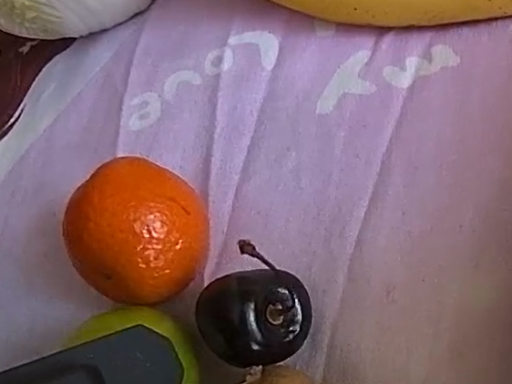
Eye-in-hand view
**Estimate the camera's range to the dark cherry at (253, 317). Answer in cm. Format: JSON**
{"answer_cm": 12.5}

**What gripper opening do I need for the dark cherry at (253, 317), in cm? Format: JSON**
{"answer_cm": 2.6}

